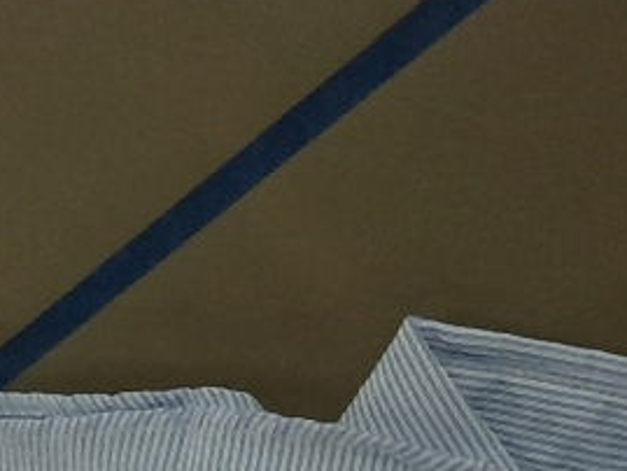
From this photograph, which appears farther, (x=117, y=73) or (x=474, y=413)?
(x=117, y=73)

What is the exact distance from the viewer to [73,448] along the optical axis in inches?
11.10

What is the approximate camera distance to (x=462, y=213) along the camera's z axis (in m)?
0.266

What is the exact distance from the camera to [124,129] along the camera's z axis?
0.291m

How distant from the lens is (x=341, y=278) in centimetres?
27.5

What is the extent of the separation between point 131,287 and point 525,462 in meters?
0.113

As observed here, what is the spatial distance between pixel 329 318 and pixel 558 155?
0.069 m

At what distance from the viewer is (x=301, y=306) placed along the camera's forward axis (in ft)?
0.914

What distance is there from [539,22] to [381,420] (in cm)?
10.3

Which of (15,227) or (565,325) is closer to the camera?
(565,325)

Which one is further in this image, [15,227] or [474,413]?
[15,227]

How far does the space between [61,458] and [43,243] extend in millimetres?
59

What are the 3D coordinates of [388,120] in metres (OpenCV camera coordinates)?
(0.018, -0.028, 0.271)

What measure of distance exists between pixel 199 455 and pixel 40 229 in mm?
78

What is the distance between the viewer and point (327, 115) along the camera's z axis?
274 mm

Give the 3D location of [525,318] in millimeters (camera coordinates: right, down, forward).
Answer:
(51, 20, 263)

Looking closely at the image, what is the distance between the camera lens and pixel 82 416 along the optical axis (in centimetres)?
28.3

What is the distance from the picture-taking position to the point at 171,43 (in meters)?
0.287

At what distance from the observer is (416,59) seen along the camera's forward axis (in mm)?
269

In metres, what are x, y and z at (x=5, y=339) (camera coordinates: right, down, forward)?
(-0.087, 0.029, 0.301)

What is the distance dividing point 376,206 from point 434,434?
0.059 metres
